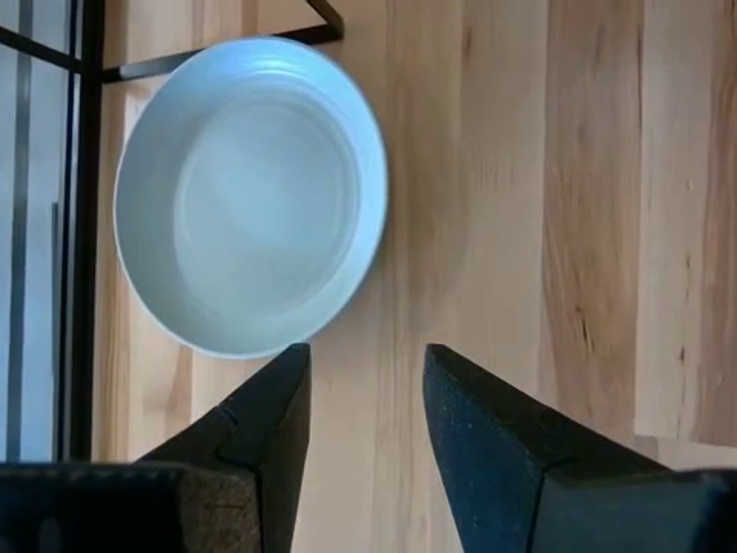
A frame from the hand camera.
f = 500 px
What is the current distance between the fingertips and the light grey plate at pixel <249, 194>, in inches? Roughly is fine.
Around 9in
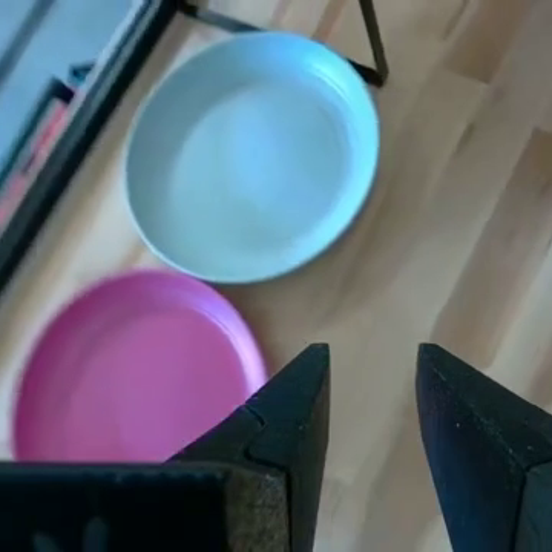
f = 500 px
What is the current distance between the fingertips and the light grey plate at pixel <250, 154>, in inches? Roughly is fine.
Around 12in
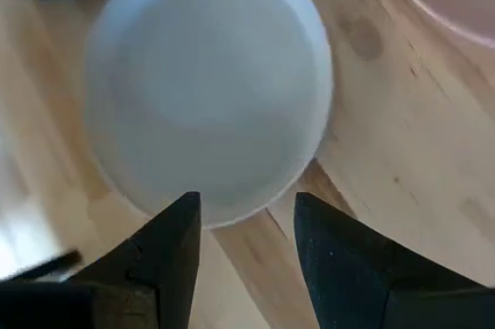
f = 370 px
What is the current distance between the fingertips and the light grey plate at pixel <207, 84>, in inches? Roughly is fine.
Around 7in
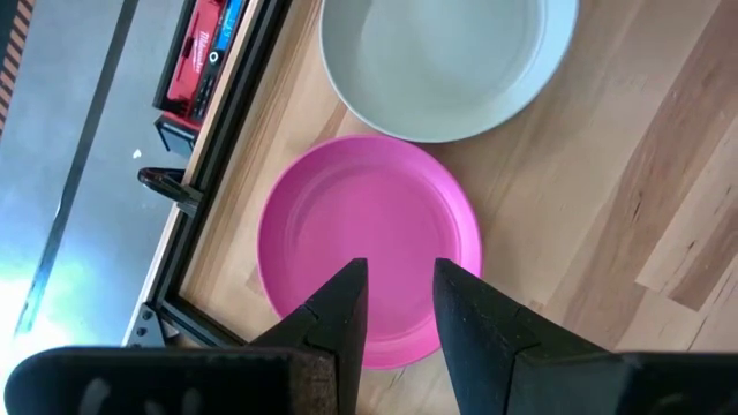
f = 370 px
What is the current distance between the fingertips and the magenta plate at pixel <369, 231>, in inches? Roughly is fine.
Around 9in
